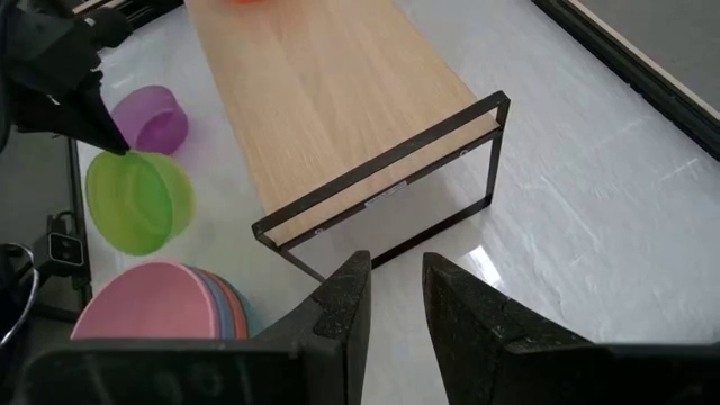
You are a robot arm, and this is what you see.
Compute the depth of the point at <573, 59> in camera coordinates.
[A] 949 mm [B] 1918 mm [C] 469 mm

[C] 469 mm

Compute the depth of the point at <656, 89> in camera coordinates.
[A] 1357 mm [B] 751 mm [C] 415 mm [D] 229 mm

[C] 415 mm

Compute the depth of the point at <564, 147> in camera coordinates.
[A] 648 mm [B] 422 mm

[B] 422 mm

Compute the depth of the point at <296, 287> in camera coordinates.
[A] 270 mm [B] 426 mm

[B] 426 mm

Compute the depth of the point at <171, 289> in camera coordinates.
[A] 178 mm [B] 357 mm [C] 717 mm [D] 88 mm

[B] 357 mm

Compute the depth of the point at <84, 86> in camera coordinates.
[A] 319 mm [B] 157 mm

[A] 319 mm

